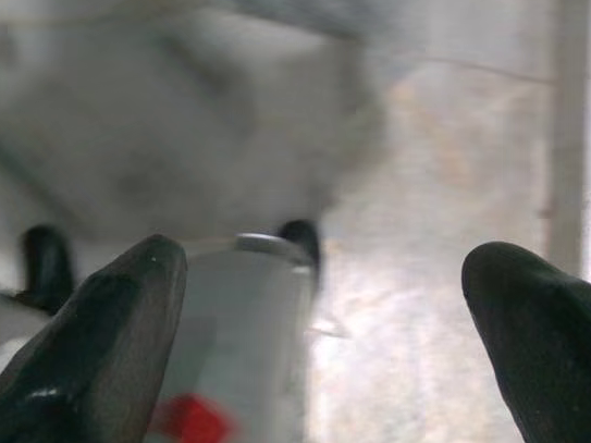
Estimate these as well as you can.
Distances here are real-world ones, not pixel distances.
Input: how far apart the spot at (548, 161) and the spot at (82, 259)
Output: It comes to 664 mm.
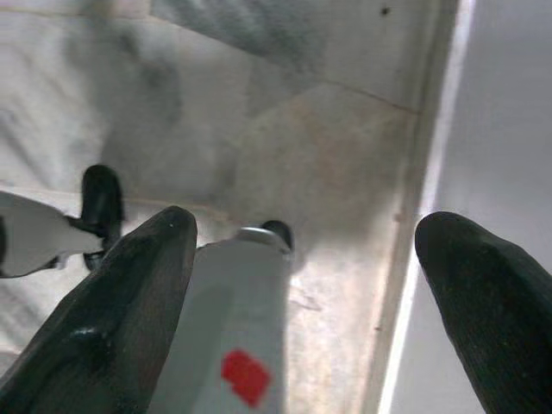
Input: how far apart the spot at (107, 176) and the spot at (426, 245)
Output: It comes to 621 mm.
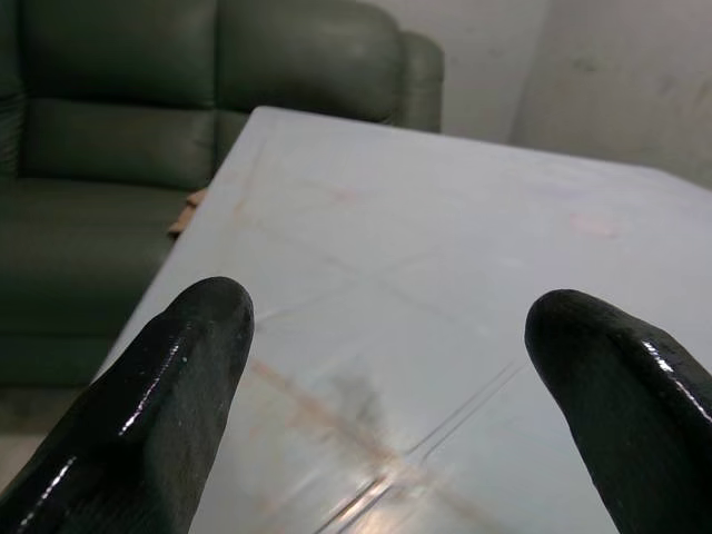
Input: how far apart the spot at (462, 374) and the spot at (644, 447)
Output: It comes to 179 mm.
